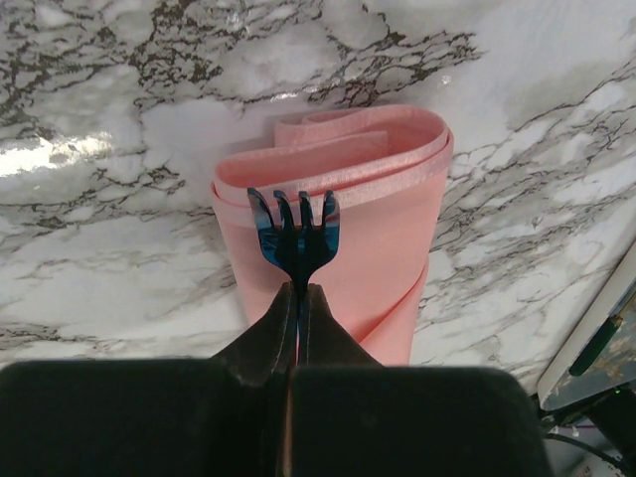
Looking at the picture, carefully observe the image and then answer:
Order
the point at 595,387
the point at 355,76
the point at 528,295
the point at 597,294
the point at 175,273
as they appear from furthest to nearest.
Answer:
1. the point at 595,387
2. the point at 597,294
3. the point at 528,295
4. the point at 175,273
5. the point at 355,76

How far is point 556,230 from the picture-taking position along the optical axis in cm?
24.1

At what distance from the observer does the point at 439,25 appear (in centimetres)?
13.6

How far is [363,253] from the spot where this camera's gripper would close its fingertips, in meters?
0.029

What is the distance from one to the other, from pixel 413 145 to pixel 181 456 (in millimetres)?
133

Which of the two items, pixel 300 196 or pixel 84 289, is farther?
pixel 84 289

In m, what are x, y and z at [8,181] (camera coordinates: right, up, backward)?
(-0.099, 0.020, -0.123)

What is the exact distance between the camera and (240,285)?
0.170 metres

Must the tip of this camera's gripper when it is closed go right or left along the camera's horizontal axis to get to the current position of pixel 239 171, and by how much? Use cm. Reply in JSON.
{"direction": "left", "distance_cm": 2.1}

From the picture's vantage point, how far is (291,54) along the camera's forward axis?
0.127 metres

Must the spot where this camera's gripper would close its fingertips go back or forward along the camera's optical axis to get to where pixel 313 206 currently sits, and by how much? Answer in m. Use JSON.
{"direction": "back", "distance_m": 0.027}

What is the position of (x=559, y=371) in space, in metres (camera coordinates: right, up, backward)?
(0.226, -0.121, -0.364)

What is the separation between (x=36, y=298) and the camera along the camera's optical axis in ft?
0.499

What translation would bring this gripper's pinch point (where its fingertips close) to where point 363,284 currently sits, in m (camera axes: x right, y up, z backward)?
(0.025, 0.000, -0.024)

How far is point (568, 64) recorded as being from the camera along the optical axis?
6.51 inches

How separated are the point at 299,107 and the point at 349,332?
110mm

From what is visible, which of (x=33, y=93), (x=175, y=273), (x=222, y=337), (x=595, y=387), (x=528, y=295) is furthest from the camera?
(x=595, y=387)

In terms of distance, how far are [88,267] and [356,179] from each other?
0.109 m

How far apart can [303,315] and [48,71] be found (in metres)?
0.099

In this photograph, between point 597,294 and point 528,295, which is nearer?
point 528,295

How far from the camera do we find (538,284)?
27.7cm

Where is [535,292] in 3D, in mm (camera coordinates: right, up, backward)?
(157, -36, -283)

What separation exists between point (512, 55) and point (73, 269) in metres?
0.192

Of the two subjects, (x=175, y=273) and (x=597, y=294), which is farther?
(x=597, y=294)

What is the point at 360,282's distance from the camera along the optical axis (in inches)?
6.77

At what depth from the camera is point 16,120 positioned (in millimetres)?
113

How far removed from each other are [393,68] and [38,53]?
0.361 feet
